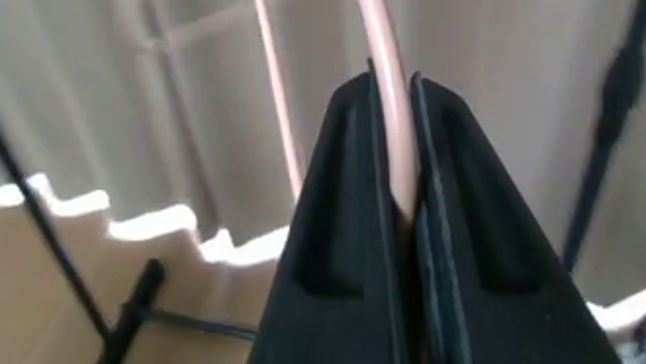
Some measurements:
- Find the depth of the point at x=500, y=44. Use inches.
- I'd say 33.1 inches.
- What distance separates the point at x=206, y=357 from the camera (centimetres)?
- Looks like 120.6 centimetres.
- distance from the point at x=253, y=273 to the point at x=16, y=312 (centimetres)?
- Best guess: 47.3 centimetres.
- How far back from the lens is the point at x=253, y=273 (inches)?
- Its depth is about 51.4 inches.
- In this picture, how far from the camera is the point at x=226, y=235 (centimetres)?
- About 134.5 centimetres.
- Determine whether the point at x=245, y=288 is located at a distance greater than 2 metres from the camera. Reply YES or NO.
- NO
